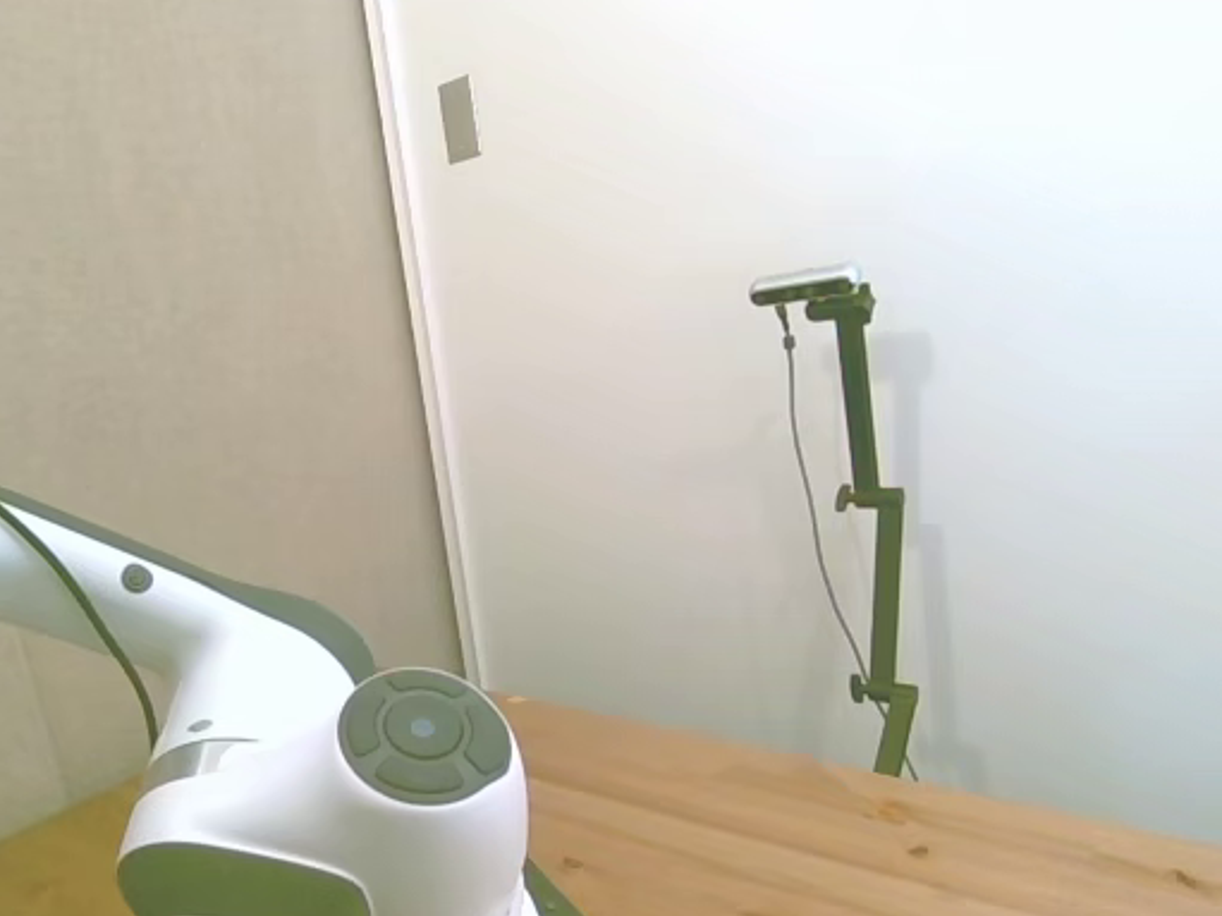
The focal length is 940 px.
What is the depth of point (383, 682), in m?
0.393
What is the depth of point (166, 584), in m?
0.442
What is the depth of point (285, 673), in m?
0.442
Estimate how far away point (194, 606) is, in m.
0.450
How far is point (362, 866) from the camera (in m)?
0.381
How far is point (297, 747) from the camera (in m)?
0.383
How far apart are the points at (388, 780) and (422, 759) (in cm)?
1.5
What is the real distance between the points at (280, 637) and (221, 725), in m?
0.057
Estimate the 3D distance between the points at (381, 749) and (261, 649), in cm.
11.2
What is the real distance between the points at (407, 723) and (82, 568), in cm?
16.7
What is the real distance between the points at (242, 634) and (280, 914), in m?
0.136
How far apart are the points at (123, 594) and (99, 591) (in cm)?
1.0
